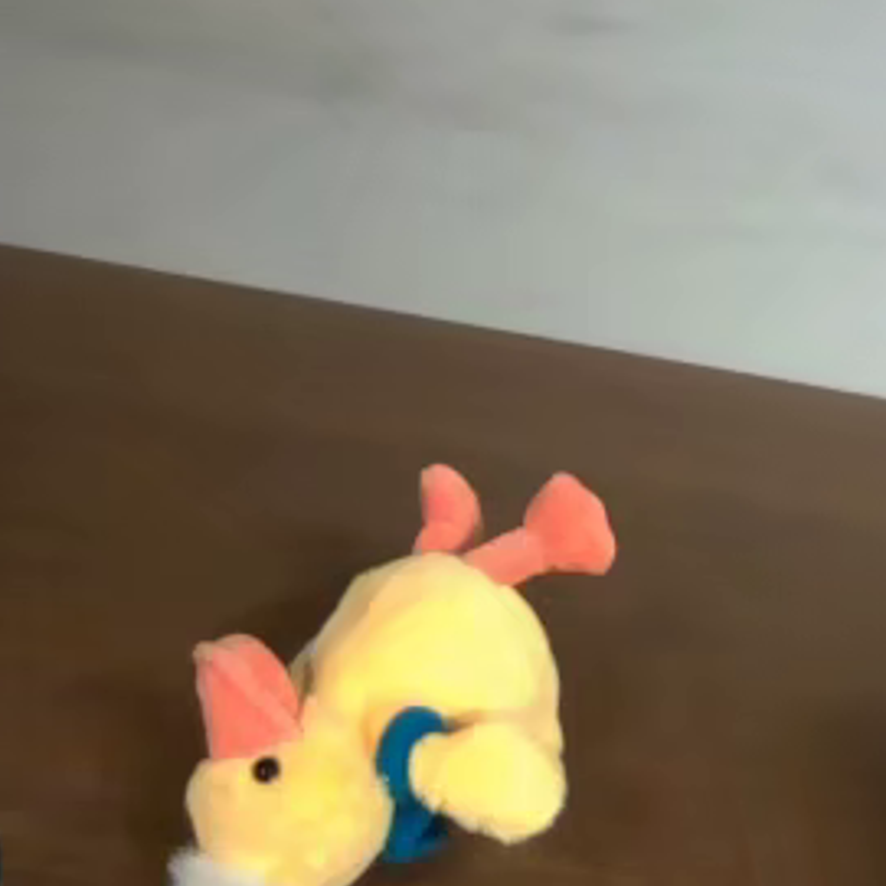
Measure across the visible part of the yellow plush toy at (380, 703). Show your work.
Physical span ≈ 9.5 cm
Edges: (198, 683), (558, 723)
Apparent span = √((558 - 198)² + (723 - 683)²) = 362 px
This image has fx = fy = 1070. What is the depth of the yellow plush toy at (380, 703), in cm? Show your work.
Depth = focal length · physical span / apparent span = 1070 · 9.5 / 362 = 28.1 cm
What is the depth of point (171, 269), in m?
0.614
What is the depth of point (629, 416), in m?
0.546
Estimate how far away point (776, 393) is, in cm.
60.0
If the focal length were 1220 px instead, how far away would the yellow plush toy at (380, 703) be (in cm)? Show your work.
Depth = focal length · physical span / apparent span = 1220 · 9.5 / 362 = 32.0 cm
